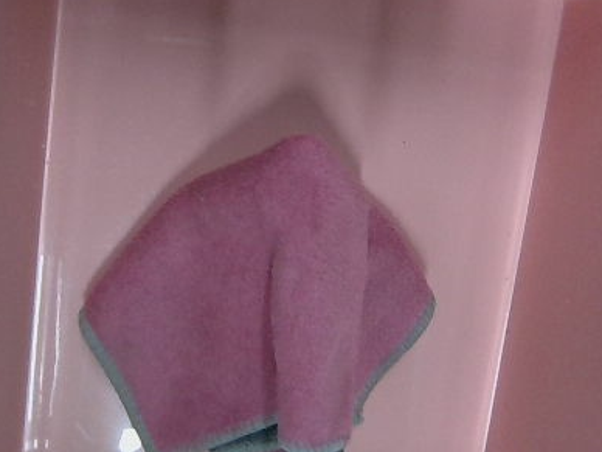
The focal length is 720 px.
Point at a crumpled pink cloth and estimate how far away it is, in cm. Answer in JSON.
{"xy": [269, 308], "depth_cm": 29.4}
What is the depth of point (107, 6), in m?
0.293
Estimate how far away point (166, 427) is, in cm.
30.9
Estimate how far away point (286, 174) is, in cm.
28.7
